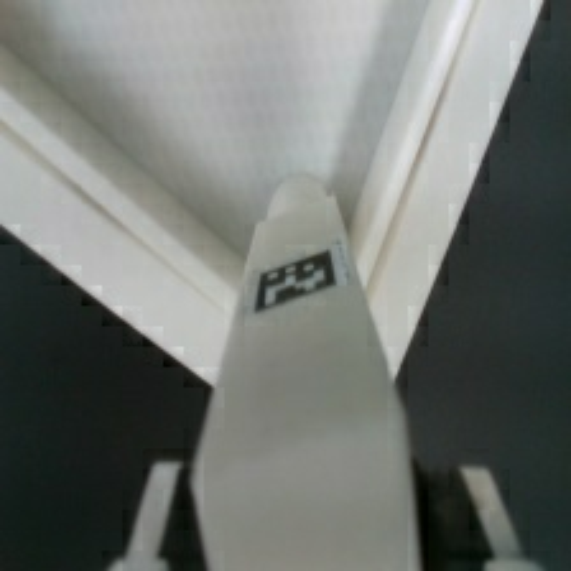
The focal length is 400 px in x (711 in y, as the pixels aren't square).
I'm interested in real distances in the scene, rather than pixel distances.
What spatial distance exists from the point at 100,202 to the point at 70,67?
45 mm

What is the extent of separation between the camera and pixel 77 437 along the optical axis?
0.213 metres

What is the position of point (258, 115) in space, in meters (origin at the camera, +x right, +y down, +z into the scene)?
(-0.014, -0.042, 0.181)

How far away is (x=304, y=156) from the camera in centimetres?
18.5

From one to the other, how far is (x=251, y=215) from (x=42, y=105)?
0.290 ft

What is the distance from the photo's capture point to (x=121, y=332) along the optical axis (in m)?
0.202

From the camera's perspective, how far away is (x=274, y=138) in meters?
0.184

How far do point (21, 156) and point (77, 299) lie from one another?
0.055 metres

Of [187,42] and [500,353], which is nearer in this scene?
[187,42]

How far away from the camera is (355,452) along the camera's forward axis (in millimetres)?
71

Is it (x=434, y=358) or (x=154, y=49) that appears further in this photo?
(x=434, y=358)

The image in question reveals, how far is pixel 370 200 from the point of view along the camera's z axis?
17.3cm

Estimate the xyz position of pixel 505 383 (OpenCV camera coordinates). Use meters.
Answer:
(0.114, 0.030, 0.213)

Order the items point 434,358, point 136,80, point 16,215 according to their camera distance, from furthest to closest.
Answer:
1. point 434,358
2. point 136,80
3. point 16,215

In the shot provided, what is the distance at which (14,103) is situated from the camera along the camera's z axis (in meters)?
0.151

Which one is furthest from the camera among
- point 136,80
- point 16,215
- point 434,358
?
point 434,358

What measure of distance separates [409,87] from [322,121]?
0.038 metres

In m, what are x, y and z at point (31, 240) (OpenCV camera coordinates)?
(-0.101, -0.009, 0.159)

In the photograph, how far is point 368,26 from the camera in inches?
6.87

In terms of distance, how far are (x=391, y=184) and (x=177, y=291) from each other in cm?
9.0

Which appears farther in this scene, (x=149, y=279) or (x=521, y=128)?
(x=521, y=128)

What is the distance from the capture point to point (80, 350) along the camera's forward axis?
20.3 cm
